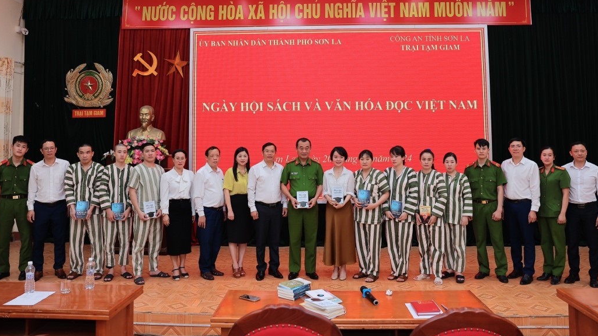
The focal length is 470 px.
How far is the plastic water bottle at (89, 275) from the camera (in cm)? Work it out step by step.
Endpoints: (90, 257), (89, 289)
Physical size ≈ 20.5 cm
Apparent size = √((90 - 89)² + (289 - 257)²) = 32 px
Distance = focal length × physical size / apparent size = 470 × 20.5 / 32 = 301.1 cm
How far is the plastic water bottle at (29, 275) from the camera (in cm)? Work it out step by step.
Endpoints: (30, 261), (29, 293)
Physical size ≈ 19.4 cm
Apparent size = √((30 - 29)² + (293 - 261)²) = 32 px
Distance = focal length × physical size / apparent size = 470 × 19.4 / 32 = 284.9 cm
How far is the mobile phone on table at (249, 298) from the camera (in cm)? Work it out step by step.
Endpoints: (239, 295), (259, 300)
Physical size ≈ 12.0 cm
Apparent size = √((259 - 239)² + (300 - 295)²) = 21 px
Distance = focal length × physical size / apparent size = 470 × 12.0 / 21 = 268.6 cm
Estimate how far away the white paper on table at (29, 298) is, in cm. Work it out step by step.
Endpoints: (4, 303), (54, 293)
Physical size ≈ 29.3 cm
Apparent size = √((54 - 4)² + (303 - 293)²) = 51 px
Distance = focal length × physical size / apparent size = 470 × 29.3 / 51 = 270.0 cm
